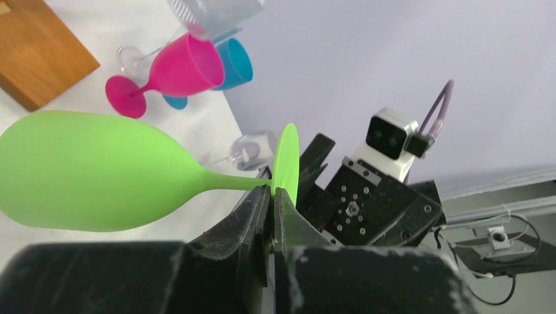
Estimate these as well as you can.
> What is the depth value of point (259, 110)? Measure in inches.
32.8
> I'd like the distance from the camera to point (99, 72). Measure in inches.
17.0
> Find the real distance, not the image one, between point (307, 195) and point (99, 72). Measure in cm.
37.2
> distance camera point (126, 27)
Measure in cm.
50.7
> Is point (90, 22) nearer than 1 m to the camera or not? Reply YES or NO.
YES
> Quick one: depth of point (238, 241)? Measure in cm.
7.6
